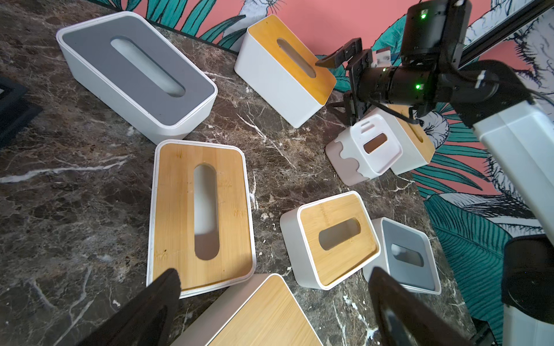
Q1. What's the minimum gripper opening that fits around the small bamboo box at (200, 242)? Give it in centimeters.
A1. 12.2 cm

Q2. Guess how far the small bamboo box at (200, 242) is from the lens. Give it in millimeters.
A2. 246 mm

